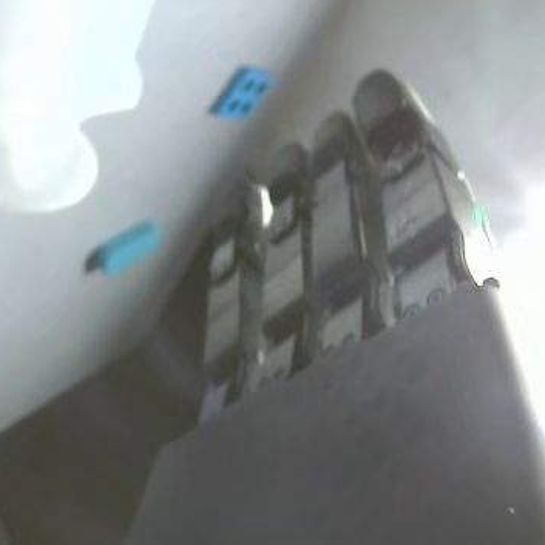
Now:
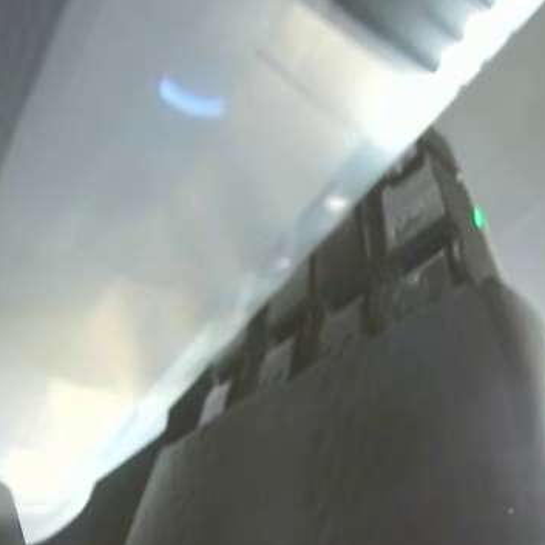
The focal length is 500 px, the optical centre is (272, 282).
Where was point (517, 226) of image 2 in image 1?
out of view
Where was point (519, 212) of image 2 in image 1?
out of view
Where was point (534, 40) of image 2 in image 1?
out of view
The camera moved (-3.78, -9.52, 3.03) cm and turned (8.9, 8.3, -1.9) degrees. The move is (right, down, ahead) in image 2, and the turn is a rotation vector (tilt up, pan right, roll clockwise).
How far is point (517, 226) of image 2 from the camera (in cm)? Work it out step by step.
Same point in image 1: out of view, so can't triangulate
Estimated depth ≈ 39.1 cm
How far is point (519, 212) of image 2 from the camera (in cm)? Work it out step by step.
Same point in image 1: out of view, so can't triangulate
Estimated depth ≈ 38.8 cm
